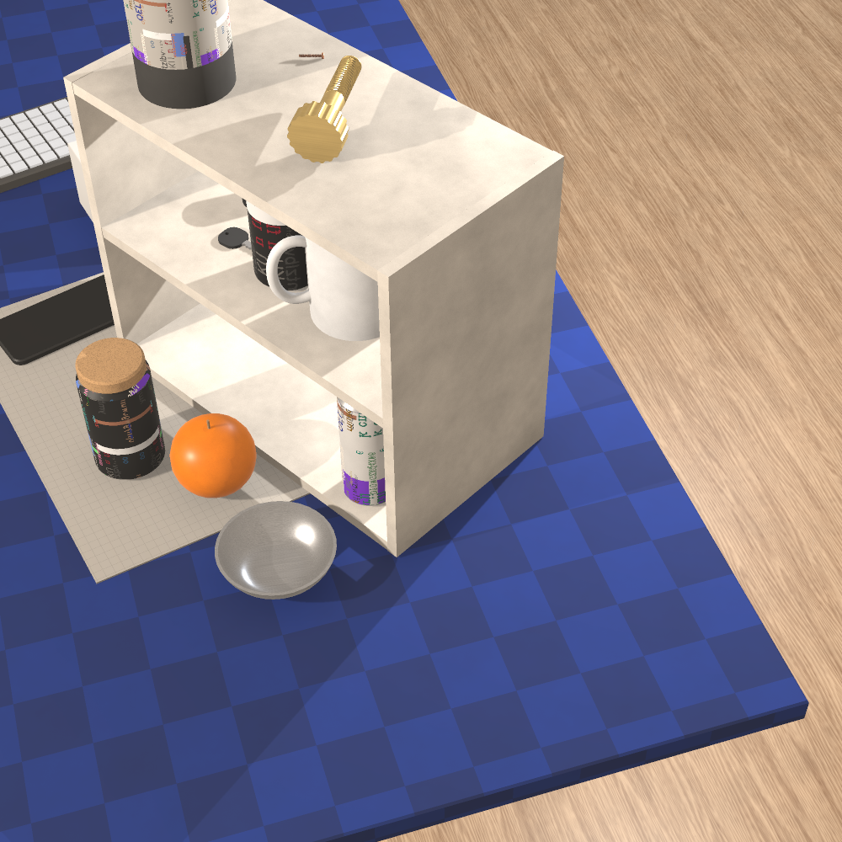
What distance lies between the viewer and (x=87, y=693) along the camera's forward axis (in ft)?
4.284

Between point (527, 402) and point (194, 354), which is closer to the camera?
point (527, 402)

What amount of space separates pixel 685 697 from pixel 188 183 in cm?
70.0

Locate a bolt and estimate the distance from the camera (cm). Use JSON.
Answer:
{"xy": [324, 119], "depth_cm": 123.0}

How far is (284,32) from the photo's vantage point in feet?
4.615

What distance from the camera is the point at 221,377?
5.113 ft

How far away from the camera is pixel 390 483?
1.337m

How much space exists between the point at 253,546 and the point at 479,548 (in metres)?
0.212

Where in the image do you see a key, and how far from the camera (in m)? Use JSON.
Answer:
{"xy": [234, 238], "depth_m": 1.450}

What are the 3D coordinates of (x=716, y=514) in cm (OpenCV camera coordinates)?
(45.7, 14.5, 232.5)

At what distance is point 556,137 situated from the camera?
301.9 cm

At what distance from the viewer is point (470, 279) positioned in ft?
4.111

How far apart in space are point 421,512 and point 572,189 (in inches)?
63.75

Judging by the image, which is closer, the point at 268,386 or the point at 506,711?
the point at 506,711

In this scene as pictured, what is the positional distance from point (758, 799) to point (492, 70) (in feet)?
5.763

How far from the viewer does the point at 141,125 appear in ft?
4.282

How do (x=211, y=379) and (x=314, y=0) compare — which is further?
(x=314, y=0)

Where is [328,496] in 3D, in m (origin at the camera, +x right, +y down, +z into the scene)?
(-0.088, 0.072, 1.443)

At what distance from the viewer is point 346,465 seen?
140.2 centimetres
